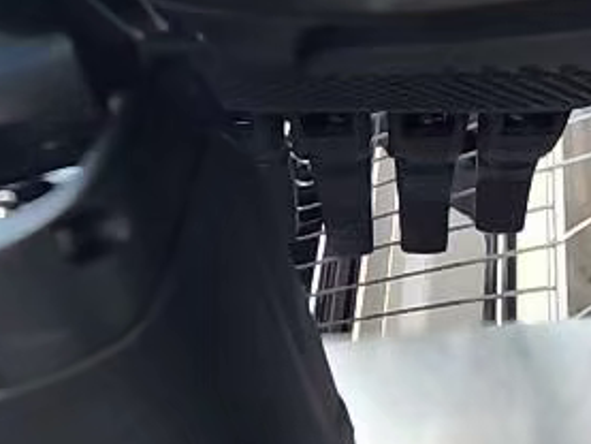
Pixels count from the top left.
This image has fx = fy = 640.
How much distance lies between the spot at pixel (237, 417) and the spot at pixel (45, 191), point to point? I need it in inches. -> 1.1
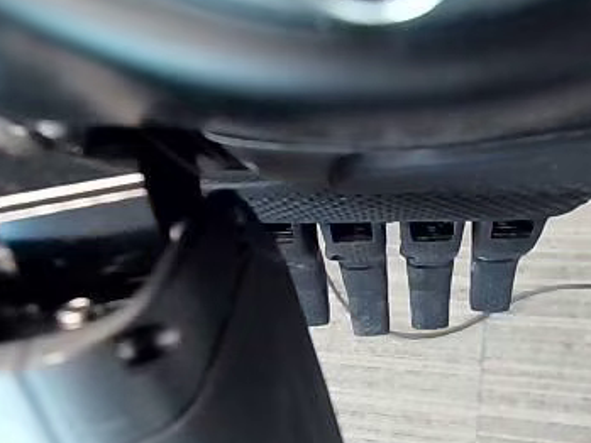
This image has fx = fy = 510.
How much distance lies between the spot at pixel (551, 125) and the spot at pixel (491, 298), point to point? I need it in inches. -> 4.5
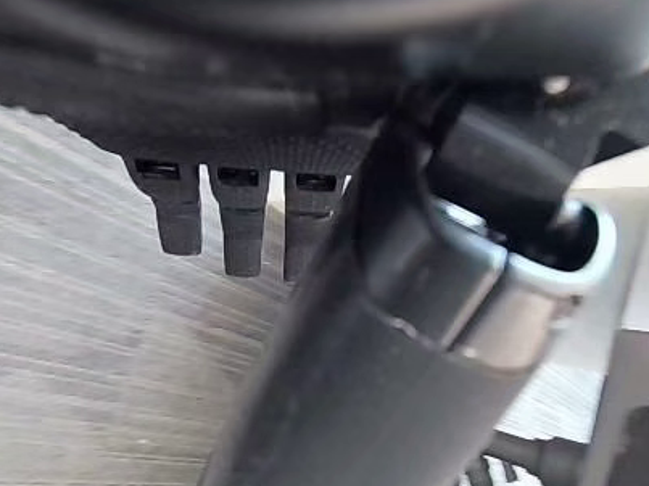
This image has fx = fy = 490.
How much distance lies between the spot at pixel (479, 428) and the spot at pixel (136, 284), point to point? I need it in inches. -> 29.5
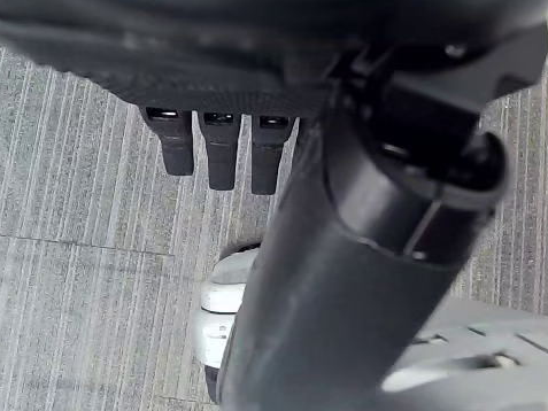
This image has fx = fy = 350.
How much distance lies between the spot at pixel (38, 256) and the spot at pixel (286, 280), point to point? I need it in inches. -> 28.6
